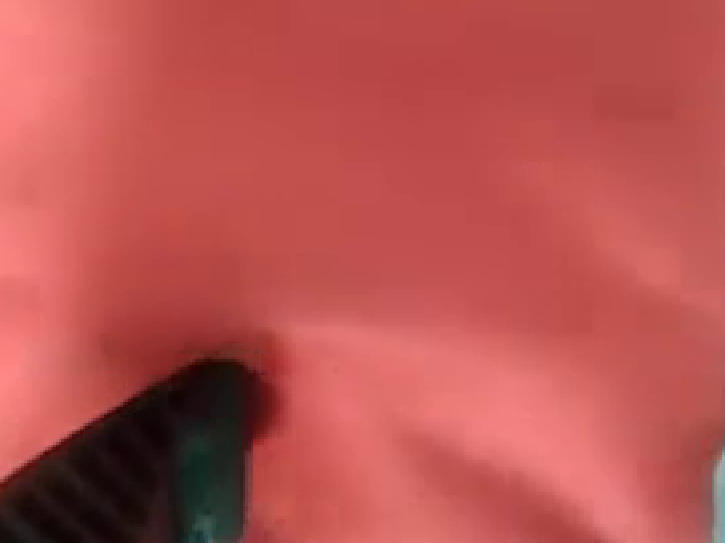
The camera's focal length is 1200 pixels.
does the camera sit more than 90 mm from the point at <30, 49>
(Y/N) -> Y.
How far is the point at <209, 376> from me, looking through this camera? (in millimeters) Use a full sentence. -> Along the camera's viewing axis, the point at <209, 376> is 129 mm out.
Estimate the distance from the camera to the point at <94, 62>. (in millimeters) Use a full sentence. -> The point at <94, 62> appears at a camera distance of 122 mm.
